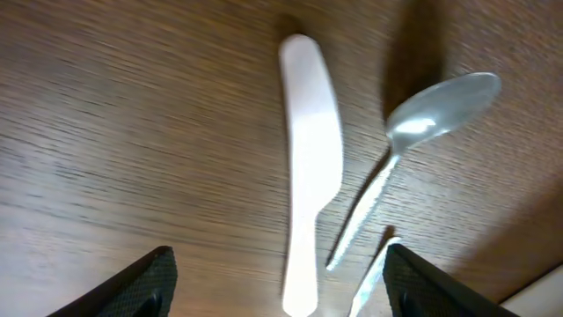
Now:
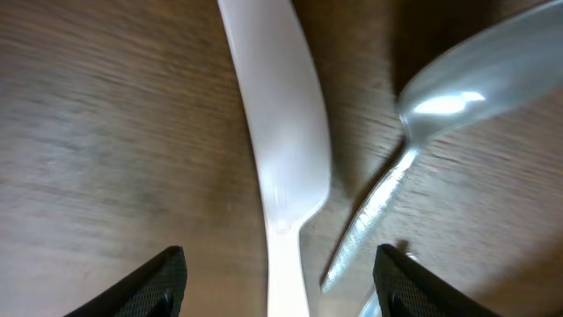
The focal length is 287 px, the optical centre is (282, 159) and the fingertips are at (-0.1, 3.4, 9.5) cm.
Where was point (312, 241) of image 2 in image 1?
[322, 226]
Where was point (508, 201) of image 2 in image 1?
[462, 194]
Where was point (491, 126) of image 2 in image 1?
[445, 140]
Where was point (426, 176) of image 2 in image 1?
[405, 175]
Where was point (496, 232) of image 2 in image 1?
[457, 219]
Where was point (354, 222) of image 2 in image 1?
[355, 210]
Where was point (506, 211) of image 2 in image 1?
[462, 202]
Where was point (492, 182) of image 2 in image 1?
[450, 180]
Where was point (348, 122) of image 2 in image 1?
[352, 136]
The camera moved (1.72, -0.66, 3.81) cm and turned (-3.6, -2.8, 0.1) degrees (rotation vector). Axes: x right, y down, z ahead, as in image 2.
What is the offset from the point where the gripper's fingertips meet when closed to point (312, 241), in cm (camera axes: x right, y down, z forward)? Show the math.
Match in image 1: (322, 226)
Lens distortion: small
Without the rotation = (322, 226) rotated by (3.6, 2.8, -0.1) degrees = (336, 208)
Parallax in y = 208 - 241 = -33 px
Pixels from centre = 208 - 159 = 49 px
Depth = (focal length × move down - pixels from centre × move ahead) / parallax = (287 × (-0.66) - 49 × 3.81) / (-33) = (-189.42 - 186.69) / (-33) = -376.11 / (-33) = 11.4 cm
Right of the camera = (x - centre x) × depth / focal length = (312 - 282) × 11.4 / 287 = 1.2 cm
Down from the camera = (y - centre y) × depth / focal length = (241 - 159) × 11.4 / 287 = 3.3 cm
Offset = (right, down, depth) - fingertips = (1.2, 3.3, 11.4) - (-0.1, 3.4, 9.5) = (1.3, -0.1, 1.9) cm
If I closed now, would that point be between the fingertips? no
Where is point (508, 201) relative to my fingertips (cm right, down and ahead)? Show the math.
Match in image 1: (462, 194)
Lens distortion: small
Without the rotation = (462, 194) rotated by (3.6, 2.8, -0.1) degrees = (481, 176)
Parallax in x = 481 - 508 = -27 px
Pixels from centre = 481 - 282 = 199 px
Depth = (focal length × move right - pixels from centre × move ahead) / parallax = (287 × 1.72 - 199 × 3.81) / (-27) = (493.64 - 758.19) / (-27) = -264.55 / (-27) = 9.8 cm
Right of the camera = (x - centre x) × depth / focal length = (508 - 282) × 9.8 / 287 = 7.7 cm
Down from the camera = (y - centre y) × depth / focal length = (201 - 159) × 9.8 / 287 = 1.4 cm
Offset = (right, down, depth) - fingertips = (7.7, 1.4, 9.8) - (-0.1, 3.4, 9.5) = (7.8, -2.0, 0.3) cm
If I closed now, would that point be between the fingertips? no
